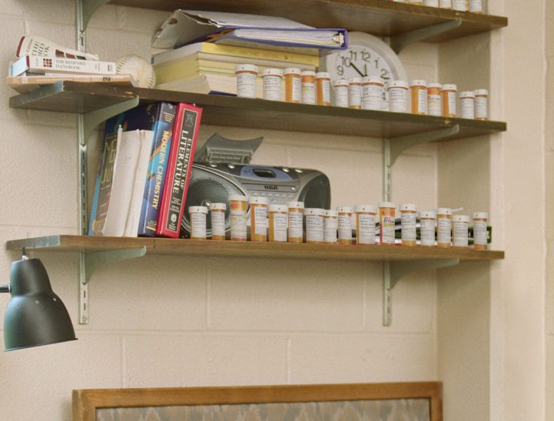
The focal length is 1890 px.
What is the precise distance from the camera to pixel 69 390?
4195 mm

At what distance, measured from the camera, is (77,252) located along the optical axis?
423 cm

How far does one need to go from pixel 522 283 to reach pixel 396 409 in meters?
0.48

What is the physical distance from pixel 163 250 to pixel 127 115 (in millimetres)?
378

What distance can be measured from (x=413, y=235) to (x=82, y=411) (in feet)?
3.23

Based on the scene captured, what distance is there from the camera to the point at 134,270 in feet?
14.3

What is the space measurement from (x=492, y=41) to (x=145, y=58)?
1006mm

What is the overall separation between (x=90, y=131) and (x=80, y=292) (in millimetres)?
363

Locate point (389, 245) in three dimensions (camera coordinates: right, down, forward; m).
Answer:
(0.27, 0.08, 4.55)

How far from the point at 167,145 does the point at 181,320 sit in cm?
60

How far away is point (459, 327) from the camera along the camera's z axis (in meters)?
5.02

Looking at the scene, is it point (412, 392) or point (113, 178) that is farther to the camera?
point (412, 392)

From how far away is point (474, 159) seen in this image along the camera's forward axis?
5010 mm

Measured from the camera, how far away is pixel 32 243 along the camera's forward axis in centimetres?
390

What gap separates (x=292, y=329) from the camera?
475 cm

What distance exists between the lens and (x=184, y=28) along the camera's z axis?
4.36 metres

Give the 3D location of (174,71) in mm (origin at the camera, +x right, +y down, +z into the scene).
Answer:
(-231, -313, 4277)

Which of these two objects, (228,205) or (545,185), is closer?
(228,205)

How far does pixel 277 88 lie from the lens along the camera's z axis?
429 cm

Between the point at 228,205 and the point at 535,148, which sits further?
the point at 535,148

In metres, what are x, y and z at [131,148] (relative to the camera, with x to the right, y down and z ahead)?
(-0.31, -0.13, 4.03)
